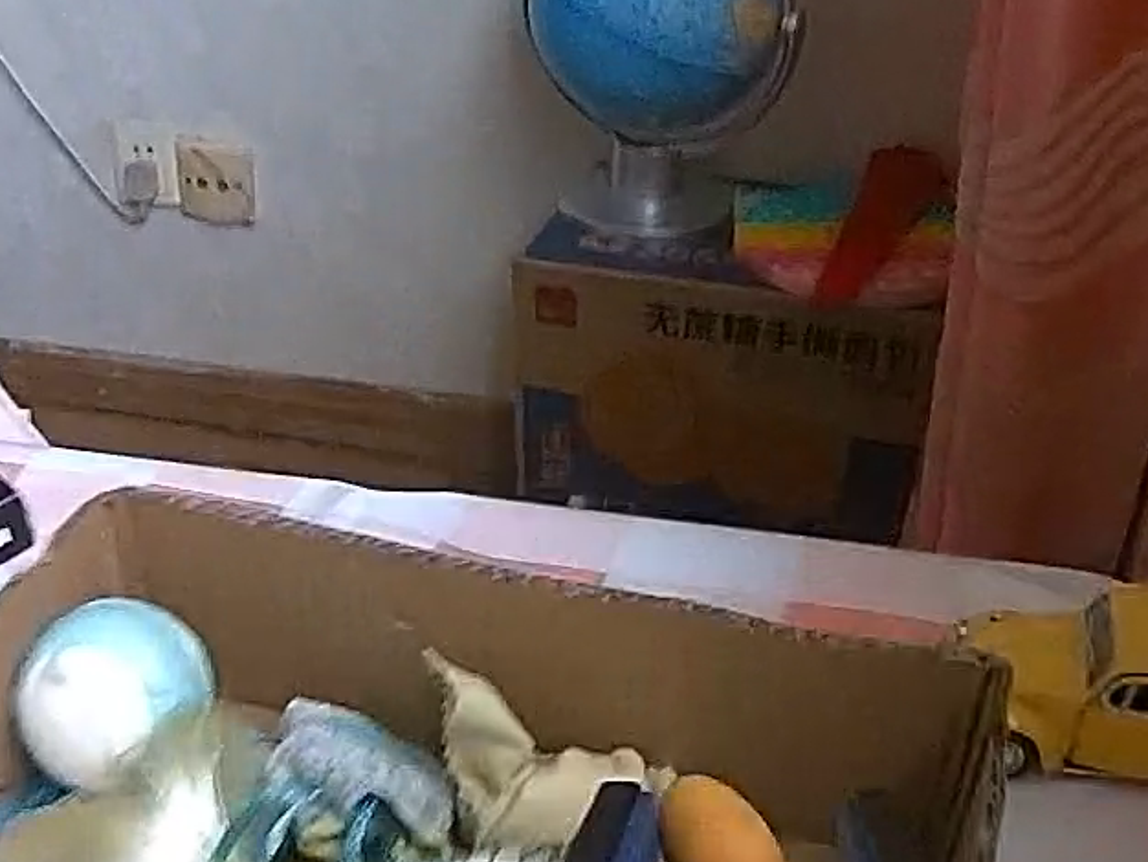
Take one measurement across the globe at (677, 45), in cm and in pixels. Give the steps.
True size ≈ 18.8 cm
Endpoints: (549, 72), (798, 20)
Apparent size = √((798 − 549)² + (72 − 20)²) = 254 px
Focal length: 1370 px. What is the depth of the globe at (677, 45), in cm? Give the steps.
Distance = focal length × true size ÷ apparent size = 1370 × 18.8 ÷ 254 = 101.4 cm
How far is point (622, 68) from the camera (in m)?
0.953
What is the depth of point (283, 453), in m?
1.388
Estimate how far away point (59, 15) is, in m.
1.190
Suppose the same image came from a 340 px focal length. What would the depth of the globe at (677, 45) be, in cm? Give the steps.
Distance = focal length × true size ÷ apparent size = 340 × 18.8 ÷ 254 = 25.2 cm
